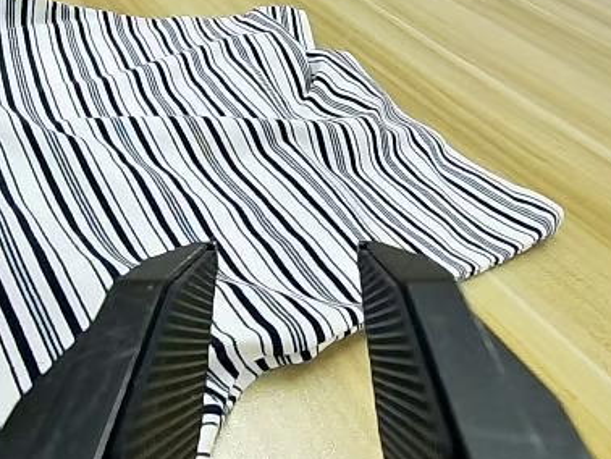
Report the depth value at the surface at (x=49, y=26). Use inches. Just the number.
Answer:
12.1
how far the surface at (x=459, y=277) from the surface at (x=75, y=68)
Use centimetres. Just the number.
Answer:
24.9
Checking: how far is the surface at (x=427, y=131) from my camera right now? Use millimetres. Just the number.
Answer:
319
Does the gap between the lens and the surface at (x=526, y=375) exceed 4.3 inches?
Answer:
No.
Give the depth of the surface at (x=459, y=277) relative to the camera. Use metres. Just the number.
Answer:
0.237
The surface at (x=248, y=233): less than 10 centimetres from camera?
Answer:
No.
